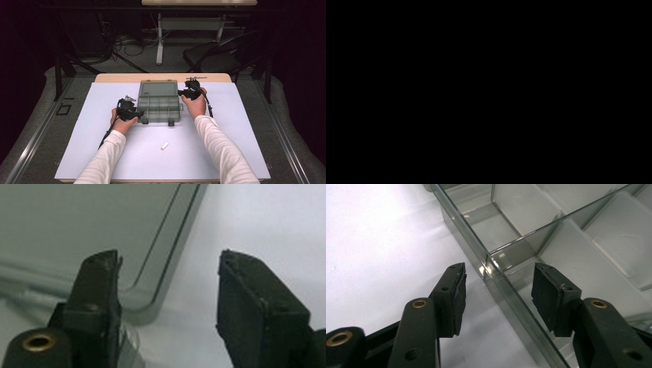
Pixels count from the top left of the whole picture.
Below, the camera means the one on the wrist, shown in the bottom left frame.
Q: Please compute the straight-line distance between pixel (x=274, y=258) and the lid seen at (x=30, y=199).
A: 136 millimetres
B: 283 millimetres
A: A
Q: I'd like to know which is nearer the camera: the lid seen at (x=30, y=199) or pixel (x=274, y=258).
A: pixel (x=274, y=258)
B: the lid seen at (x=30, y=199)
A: A
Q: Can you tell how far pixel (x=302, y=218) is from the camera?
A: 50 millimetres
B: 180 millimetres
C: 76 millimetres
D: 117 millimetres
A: B
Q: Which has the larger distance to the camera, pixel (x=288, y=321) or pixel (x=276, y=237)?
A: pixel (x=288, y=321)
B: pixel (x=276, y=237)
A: B
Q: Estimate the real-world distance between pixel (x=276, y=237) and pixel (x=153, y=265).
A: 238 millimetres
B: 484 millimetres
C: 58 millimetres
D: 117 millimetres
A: C
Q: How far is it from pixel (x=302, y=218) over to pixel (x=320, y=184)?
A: 21 millimetres
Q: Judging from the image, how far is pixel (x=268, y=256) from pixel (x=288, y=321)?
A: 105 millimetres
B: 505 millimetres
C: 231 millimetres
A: A
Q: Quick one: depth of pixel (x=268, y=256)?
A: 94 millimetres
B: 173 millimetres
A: B
